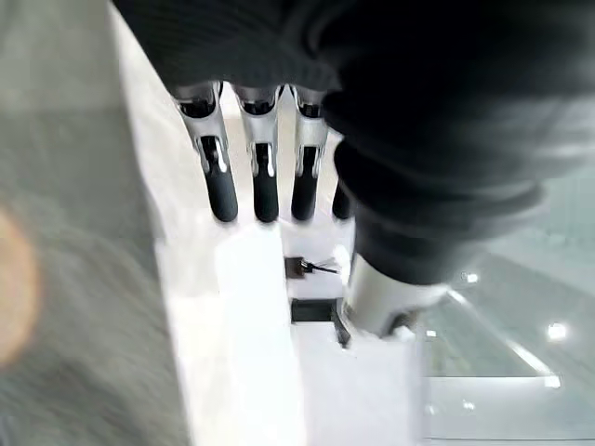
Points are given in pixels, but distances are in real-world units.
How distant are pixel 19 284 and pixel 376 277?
0.809 feet

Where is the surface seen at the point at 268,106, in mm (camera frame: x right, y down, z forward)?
(-13, -51, 111)

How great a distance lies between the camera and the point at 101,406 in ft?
0.72

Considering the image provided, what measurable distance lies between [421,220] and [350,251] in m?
0.59

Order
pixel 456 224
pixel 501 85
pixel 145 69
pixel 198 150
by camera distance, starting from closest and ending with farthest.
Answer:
pixel 501 85 < pixel 456 224 < pixel 198 150 < pixel 145 69

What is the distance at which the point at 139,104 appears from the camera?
17.7 centimetres

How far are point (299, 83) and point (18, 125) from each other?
0.22 meters

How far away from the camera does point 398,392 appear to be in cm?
70.3

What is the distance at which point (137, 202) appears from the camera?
18.8 cm

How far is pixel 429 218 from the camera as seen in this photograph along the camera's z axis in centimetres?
6.1

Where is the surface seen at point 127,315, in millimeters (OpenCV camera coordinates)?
(-122, 53, 204)

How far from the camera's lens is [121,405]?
0.22 m

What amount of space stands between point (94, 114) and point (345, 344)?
510 millimetres

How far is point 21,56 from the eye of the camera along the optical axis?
0.582ft

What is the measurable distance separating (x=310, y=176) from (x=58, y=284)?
19.4 centimetres

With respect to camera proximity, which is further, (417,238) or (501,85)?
(417,238)

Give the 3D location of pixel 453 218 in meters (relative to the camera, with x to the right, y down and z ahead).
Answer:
(0.032, -0.004, 0.062)

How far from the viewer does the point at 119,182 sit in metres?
0.19

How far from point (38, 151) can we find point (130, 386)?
17.1 cm

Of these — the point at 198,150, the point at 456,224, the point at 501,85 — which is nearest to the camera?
the point at 501,85

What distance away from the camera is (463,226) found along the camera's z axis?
0.207ft

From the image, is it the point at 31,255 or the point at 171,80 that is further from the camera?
the point at 31,255

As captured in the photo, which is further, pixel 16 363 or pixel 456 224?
pixel 16 363
